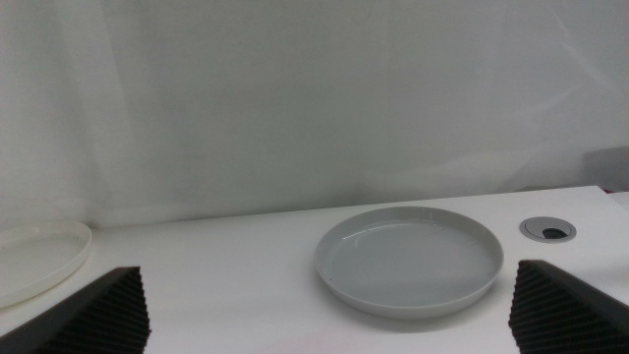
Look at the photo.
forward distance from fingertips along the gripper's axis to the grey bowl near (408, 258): 308 millimetres
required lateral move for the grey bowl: right
